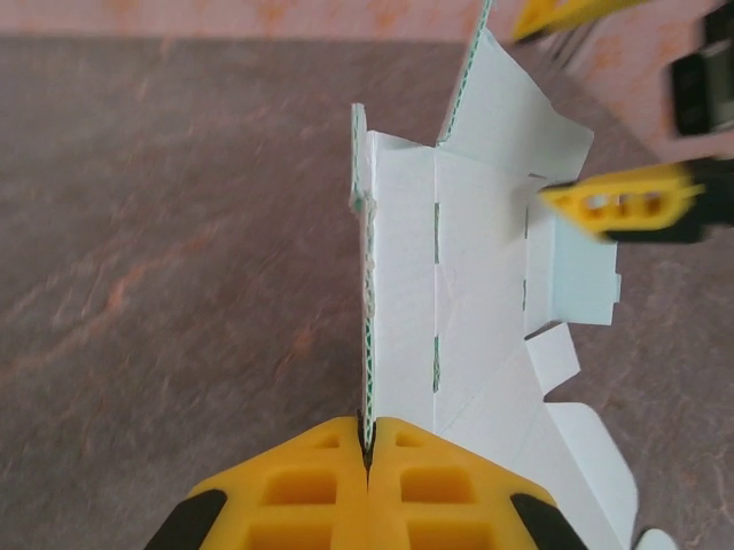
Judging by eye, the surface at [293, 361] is 28 cm from the camera.
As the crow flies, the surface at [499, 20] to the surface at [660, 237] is 57 cm.
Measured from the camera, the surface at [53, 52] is 37 cm away.
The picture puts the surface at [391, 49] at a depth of 55 cm.
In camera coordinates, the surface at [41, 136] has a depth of 32 cm.
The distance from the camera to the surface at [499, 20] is 62 cm.
